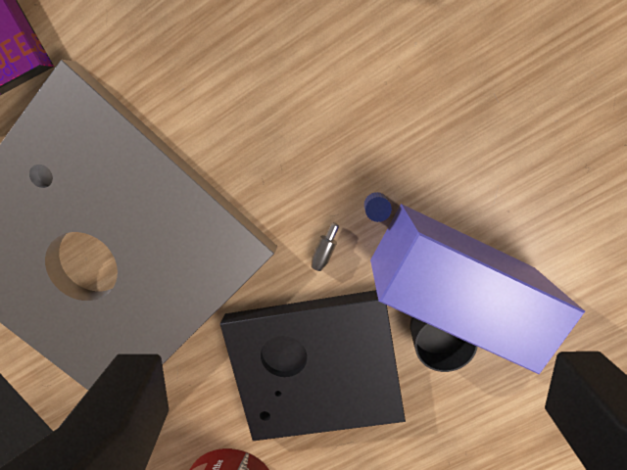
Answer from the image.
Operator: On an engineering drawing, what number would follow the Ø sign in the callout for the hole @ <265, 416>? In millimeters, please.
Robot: Approximately 8 mm.
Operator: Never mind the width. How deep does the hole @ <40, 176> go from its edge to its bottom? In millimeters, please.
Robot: Approximately 8 mm.
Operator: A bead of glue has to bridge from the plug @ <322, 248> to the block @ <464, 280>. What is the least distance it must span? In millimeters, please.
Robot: Approximately 25 mm.
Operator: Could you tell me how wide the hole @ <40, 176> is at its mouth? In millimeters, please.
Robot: Approximately 14 mm.
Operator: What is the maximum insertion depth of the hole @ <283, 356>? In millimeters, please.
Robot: Approximately 6 mm.
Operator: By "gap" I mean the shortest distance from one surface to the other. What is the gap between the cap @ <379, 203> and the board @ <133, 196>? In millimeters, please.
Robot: Approximately 60 mm.
